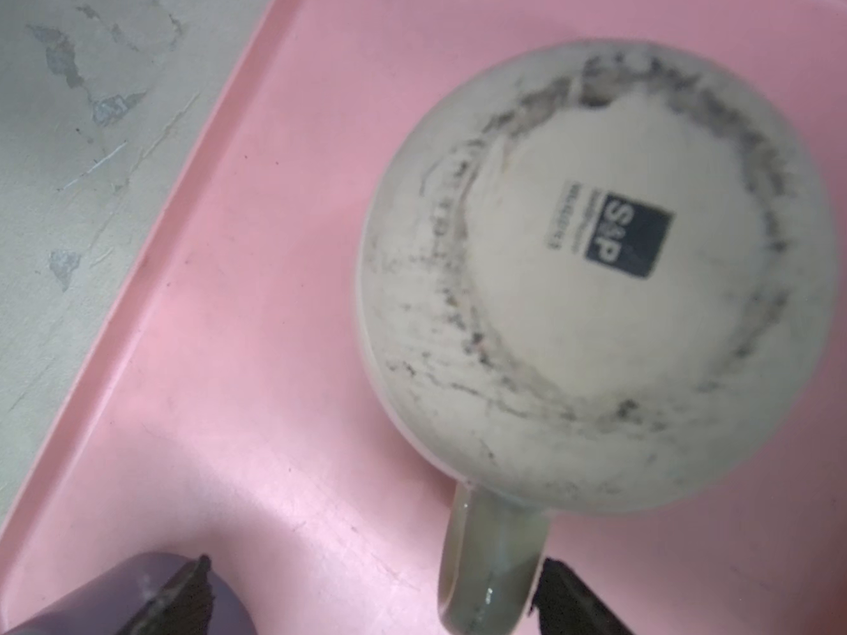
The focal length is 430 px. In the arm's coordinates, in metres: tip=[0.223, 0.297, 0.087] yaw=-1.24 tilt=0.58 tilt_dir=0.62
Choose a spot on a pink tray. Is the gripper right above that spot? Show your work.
Pink tray: at (222, 443)
Where the gripper would land: (404, 506)
Gap right in the image ≈ -0.073 m
Gap up in the image ≈ 0.021 m
Image right, in the arm's axes = (cos(yaw), sin(yaw)) = (cos(-1.24), sin(-1.24)) = (0.325, -0.946)
Image up, in the arm's axes = (-sin(yaw), cos(yaw)) = (0.946, 0.325)
Move = gap right × image right + gap up × image up = -0.073 × (0.325, -0.946) + 0.021 × (0.946, 0.325) = (-0.004, 0.076) m
New position = tip + move = (0.223, 0.297) + (-0.004, 0.076) = (0.219, 0.373) m
Length of the move = √((-0.004)² + 0.076²) = 0.076 m
Lined up (within 0.02 m)? 0.076 ≥ 0.02, so no
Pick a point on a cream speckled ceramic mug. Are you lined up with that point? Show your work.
Cream speckled ceramic mug: at (596, 274)
Where the gripper would land: (404, 506)
Gap right in the image ≈ 0.041 m
Gap up in the image ≈ 0.059 m
Image right, in the arm's axes = (cos(yaw), sin(yaw)) = (cos(-1.24), sin(-1.24)) = (0.325, -0.946)
Image up, in the arm's axes = (-sin(yaw), cos(yaw)) = (0.946, 0.325)
Move = gap right × image right + gap up × image up = 0.041 × (0.325, -0.946) + 0.059 × (0.946, 0.325) = (0.069, -0.020) m
New position = tip + move = (0.223, 0.297) + (0.069, -0.020) = (0.292, 0.277) m
Length of the move = √(0.069² + (-0.020)²) = 0.072 m
Lined up (within 0.02 m)? 0.072 ≥ 0.02, so no
